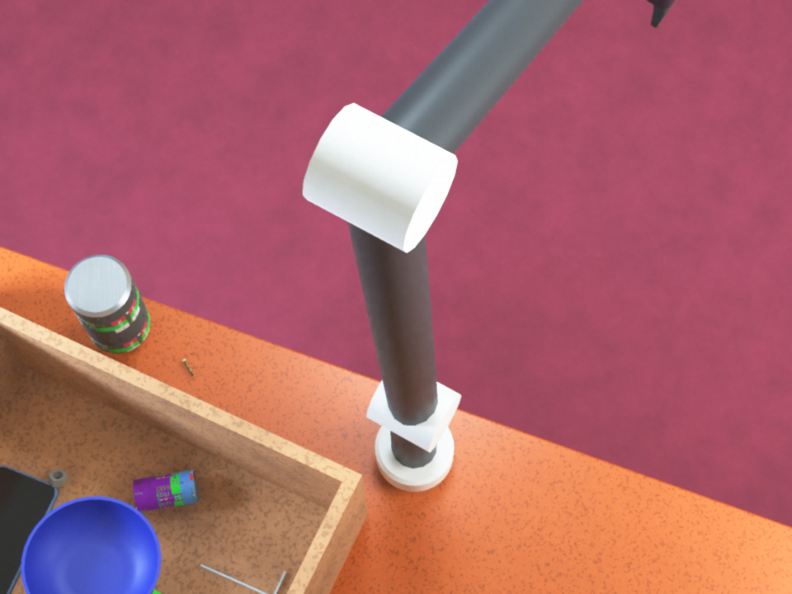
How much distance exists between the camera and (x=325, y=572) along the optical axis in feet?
4.66

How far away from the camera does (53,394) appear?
1.58m

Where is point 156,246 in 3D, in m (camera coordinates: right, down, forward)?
(-0.378, -0.080, 2.409)

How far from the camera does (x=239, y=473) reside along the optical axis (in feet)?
5.09

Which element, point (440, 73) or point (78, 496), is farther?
point (78, 496)

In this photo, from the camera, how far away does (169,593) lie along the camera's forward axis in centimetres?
151.2

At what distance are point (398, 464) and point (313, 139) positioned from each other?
3.434ft

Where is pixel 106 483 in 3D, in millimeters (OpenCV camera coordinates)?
(-294, 190, 1551)

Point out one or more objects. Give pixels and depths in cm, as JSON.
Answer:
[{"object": "nut", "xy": [58, 474], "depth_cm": 155.0}]

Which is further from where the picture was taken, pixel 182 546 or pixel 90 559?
pixel 182 546

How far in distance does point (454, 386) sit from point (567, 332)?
193 millimetres

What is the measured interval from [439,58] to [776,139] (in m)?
1.66

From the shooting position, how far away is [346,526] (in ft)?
4.67

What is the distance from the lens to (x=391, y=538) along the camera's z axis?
5.024ft

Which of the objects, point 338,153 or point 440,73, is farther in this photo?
point 440,73

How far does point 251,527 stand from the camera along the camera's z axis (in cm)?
153.4

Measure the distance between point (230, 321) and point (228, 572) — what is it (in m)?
0.88

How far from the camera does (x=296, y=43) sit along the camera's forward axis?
2531mm
